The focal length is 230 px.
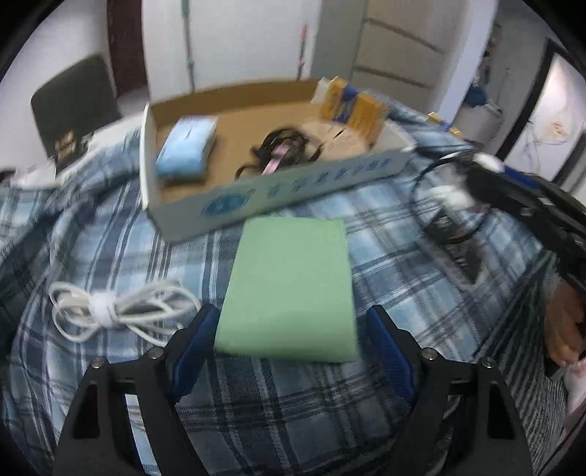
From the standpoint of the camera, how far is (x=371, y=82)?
782mm

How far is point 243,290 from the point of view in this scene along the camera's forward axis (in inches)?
4.73

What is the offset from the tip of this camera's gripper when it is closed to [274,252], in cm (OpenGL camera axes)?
(-1.1, 3.2, -0.9)

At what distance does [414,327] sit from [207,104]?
31.0cm

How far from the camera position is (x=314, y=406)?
97 millimetres

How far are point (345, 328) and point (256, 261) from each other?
6.5 centimetres

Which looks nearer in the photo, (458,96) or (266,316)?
(266,316)

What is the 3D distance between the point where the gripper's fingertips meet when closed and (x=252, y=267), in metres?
0.033

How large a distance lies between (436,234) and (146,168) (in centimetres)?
21.9

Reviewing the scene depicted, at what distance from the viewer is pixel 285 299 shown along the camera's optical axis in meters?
0.118

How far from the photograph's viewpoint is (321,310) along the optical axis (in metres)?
0.114

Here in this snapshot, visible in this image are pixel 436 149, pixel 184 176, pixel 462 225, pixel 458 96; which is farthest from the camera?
pixel 458 96

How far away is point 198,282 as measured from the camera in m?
0.131

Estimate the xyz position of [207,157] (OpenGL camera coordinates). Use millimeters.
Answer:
(-76, 79, -178)

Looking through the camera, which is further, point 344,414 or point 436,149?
point 436,149

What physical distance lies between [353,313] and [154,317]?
108 mm

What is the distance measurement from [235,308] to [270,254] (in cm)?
4.2

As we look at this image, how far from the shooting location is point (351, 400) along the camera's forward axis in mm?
100

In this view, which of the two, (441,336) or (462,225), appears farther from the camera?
(462,225)

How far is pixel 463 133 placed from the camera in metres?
1.282

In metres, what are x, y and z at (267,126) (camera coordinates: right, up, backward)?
(-0.029, 0.139, -0.232)

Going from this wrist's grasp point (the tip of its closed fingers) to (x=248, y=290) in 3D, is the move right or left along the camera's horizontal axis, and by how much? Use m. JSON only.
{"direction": "left", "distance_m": 0.024}

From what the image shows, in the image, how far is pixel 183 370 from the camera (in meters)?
0.066

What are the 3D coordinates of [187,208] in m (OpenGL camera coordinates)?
(-0.062, 0.023, -0.122)

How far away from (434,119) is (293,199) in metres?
0.406

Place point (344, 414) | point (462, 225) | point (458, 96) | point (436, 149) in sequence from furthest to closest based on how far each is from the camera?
point (458, 96)
point (436, 149)
point (462, 225)
point (344, 414)

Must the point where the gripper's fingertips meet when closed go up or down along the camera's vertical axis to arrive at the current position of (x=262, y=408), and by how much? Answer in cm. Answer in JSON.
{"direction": "down", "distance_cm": 4.9}
